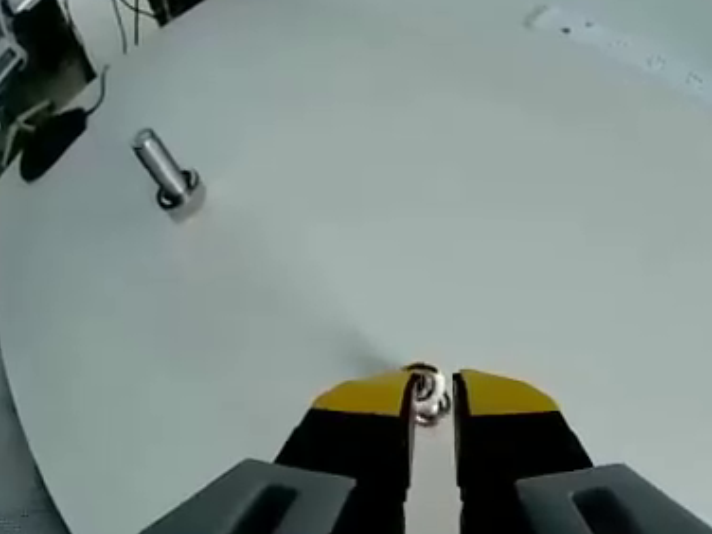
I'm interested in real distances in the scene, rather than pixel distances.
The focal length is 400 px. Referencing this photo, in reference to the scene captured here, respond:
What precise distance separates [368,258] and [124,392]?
0.593ft

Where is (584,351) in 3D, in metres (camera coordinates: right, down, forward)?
(0.112, 0.047, 0.176)

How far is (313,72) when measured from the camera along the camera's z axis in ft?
1.046

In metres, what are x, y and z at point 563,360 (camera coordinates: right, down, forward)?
(0.100, 0.051, 0.177)

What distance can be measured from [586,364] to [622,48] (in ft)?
1.000

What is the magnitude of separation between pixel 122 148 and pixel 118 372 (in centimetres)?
21.7

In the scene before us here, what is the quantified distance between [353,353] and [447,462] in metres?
0.072

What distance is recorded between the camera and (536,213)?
0.216 meters

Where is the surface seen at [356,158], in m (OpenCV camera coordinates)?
(0.000, -0.073, 0.262)

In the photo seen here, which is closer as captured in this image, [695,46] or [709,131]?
[709,131]

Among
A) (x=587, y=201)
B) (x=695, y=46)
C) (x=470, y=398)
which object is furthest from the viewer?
(x=695, y=46)

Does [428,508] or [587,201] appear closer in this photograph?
[428,508]

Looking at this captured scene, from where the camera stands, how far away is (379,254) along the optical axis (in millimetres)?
225

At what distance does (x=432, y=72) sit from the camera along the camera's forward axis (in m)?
0.291

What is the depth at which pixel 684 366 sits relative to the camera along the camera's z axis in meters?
0.155

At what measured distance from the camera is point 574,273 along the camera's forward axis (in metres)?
0.195

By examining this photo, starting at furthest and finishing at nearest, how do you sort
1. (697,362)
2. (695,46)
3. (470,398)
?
(695,46)
(697,362)
(470,398)

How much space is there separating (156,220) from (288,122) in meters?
0.128

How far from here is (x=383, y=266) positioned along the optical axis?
22.2 cm

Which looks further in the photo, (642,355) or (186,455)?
(186,455)

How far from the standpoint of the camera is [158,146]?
0.223m

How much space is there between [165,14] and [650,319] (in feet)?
7.519

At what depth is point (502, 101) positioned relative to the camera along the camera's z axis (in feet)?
0.863
